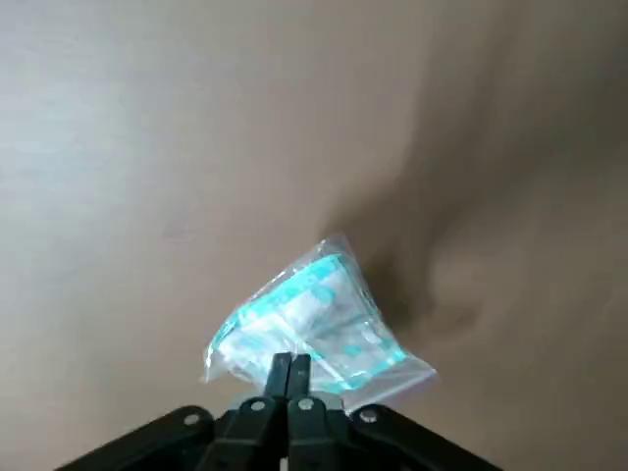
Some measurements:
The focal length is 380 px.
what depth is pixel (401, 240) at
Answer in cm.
18.4 cm

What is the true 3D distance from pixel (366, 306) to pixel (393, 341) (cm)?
2.5 cm

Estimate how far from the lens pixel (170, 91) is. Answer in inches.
5.8 in

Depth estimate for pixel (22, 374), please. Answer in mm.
277 mm

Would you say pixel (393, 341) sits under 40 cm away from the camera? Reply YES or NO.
YES

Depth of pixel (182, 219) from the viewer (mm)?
183 mm

